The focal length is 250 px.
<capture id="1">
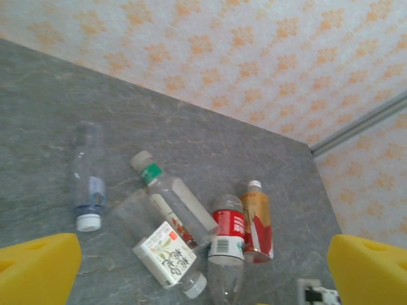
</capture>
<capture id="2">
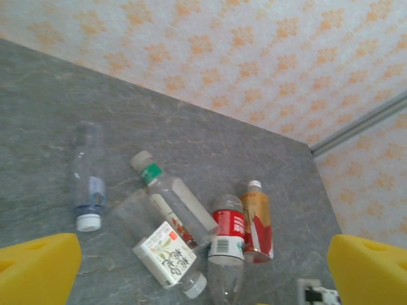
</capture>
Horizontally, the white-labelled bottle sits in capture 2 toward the left.
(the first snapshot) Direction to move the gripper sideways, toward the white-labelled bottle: left.
